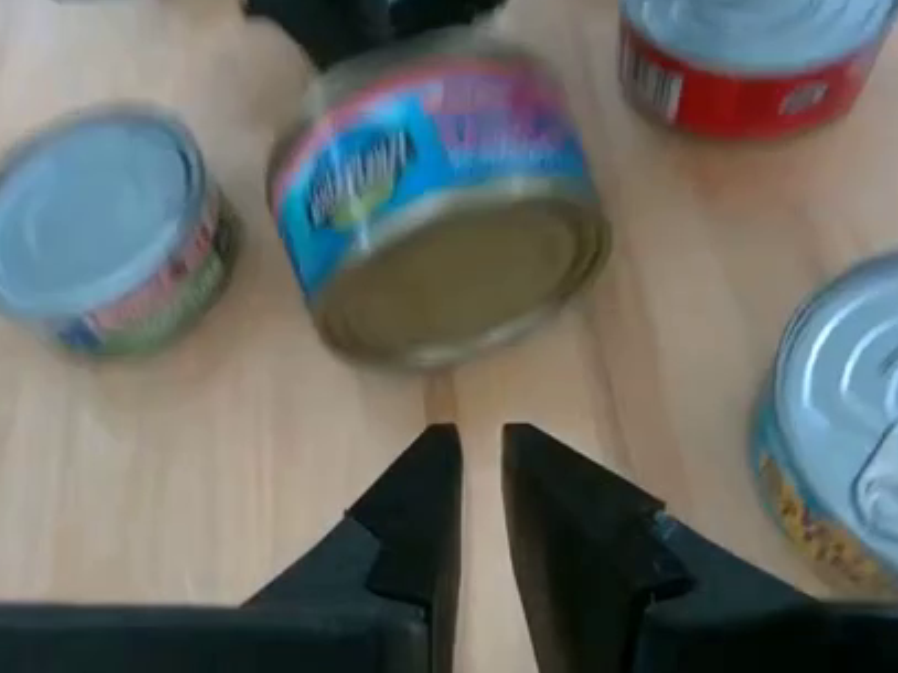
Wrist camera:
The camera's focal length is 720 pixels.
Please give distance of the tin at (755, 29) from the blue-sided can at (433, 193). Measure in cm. 13.9 cm
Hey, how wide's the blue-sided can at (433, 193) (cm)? 7.4 cm
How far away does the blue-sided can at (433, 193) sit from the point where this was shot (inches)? 5.9 in
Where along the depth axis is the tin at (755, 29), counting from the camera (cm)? 21.8 cm
